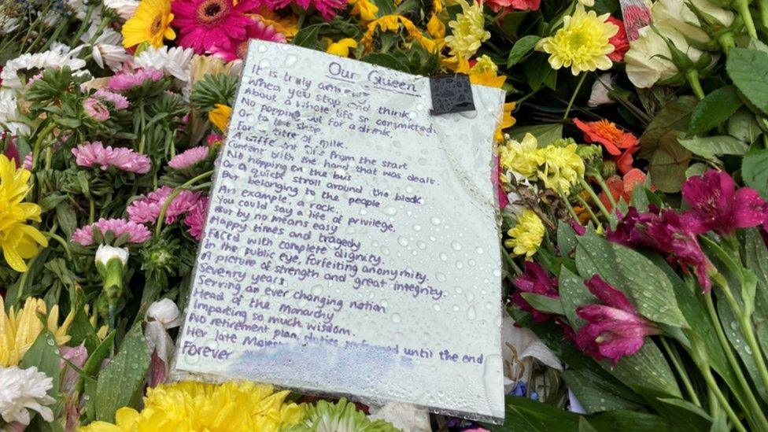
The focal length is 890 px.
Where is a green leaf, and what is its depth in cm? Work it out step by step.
Pixel: (630, 278)
Opposite edges: (577, 238), (687, 324)
Apparent span = √((687 - 577)² + (324 - 238)²) = 140 px
Physical span ≈ 7.5 cm
Distance = focal length · physical span / apparent span = 890 · 7.5 / 140 = 47.7 cm
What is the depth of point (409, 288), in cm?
50.7
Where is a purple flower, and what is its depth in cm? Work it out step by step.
Pixel: (665, 238)
Opposite edges: (622, 218), (711, 263)
Apparent span = √((711 - 622)² + (263 - 218)²) = 100 px
Physical span ≈ 5.3 cm
Distance = focal length · physical span / apparent span = 890 · 5.3 / 100 = 47.2 cm
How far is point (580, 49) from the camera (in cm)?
64.5
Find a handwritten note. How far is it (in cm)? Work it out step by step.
Pixel: (351, 239)
Opposite edges: (304, 50), (392, 400)
Apparent span = √((392 - 304)² + (400 - 50)²) = 361 px
Physical span ≈ 20.7 cm
Distance = focal length · physical span / apparent span = 890 · 20.7 / 361 = 51.0 cm
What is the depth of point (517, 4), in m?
0.666
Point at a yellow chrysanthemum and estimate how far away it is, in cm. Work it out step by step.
Pixel: (208, 410)
Opposite edges: (80, 429), (302, 405)
Apparent span = √((302 - 80)² + (429 - 405)²) = 223 px
Physical span ≈ 11.4 cm
Distance = focal length · physical span / apparent span = 890 · 11.4 / 223 = 45.5 cm
